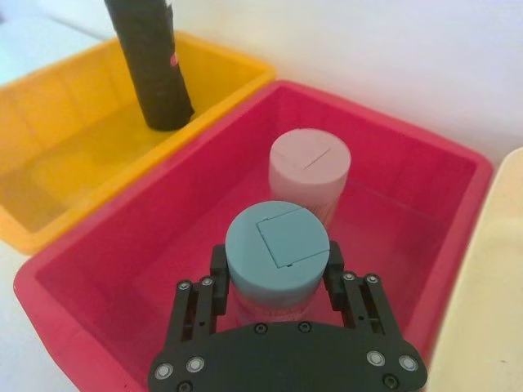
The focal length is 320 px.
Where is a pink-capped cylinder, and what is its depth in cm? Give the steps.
Location: (310, 163)
Endpoints: (269, 154), (344, 187)
Apparent span = √((344 − 269)² + (187 − 154)²) = 82 px
Real span ≈ 4.9 cm
Distance = focal length × real span ÷ apparent span = 320 × 4.9 ÷ 82 = 19.1 cm
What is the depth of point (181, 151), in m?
0.22
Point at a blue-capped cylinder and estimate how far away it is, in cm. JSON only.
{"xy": [277, 246], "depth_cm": 15.3}
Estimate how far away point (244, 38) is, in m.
0.34
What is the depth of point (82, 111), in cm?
33.0
